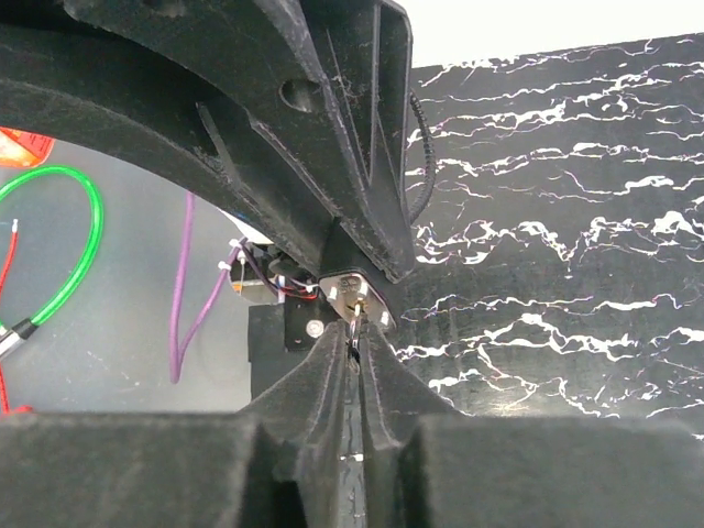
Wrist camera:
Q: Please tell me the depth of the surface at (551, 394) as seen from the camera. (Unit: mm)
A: 477 millimeters.
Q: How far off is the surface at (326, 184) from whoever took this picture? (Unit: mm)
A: 119 millimeters.
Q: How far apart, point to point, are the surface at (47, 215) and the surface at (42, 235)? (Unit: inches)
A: 1.2 inches.
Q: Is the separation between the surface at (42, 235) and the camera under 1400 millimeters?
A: Yep.
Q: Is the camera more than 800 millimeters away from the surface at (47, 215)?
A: Nope.
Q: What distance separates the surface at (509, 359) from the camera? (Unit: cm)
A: 49.4 centimeters.
